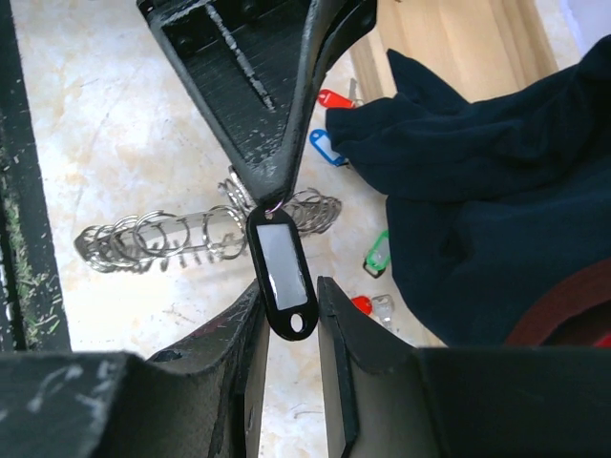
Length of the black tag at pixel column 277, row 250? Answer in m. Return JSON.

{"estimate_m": 0.045}

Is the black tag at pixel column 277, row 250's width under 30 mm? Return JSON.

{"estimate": true}

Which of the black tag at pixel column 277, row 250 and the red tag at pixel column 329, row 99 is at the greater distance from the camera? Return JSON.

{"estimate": "red tag"}

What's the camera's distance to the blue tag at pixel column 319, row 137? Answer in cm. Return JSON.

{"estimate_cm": 42.2}

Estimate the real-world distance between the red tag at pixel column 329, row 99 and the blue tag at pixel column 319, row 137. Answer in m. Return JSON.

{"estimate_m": 0.051}

